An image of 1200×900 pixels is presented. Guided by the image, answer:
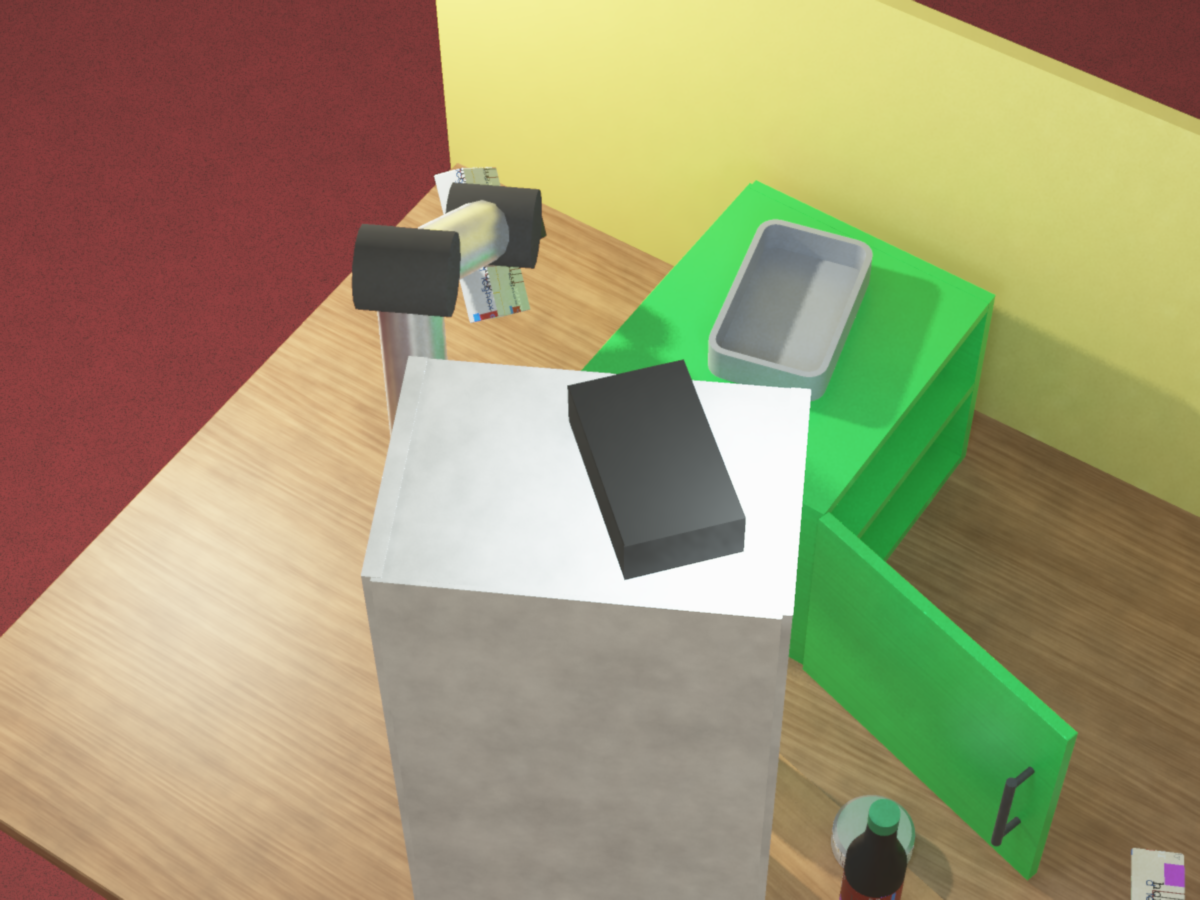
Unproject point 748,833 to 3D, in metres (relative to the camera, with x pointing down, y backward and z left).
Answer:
(0.321, -1.949, -0.124)

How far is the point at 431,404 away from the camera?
181.3 cm

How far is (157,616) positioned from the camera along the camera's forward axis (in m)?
2.612

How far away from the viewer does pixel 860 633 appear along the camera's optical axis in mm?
2396

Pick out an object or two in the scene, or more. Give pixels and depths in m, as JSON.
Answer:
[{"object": "bottle", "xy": [876, 857], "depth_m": 2.226}, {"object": "box", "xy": [656, 469], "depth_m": 1.715}]

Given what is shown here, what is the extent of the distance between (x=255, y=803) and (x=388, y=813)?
142 mm

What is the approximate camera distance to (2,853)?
3241 mm

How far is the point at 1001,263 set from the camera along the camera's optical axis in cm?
257.2

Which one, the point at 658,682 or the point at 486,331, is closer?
the point at 658,682

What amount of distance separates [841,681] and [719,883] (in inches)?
20.03

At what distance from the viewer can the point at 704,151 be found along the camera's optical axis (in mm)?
2733

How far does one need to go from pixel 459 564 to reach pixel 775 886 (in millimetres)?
823

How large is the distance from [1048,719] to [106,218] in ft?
7.495

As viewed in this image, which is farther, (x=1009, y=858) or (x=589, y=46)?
(x=589, y=46)

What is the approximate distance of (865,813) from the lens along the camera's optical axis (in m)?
2.411

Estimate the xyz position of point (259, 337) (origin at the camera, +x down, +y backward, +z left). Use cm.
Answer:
(-18.4, -380.9, 55.7)

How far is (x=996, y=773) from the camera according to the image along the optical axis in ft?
7.622

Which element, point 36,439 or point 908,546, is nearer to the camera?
point 908,546
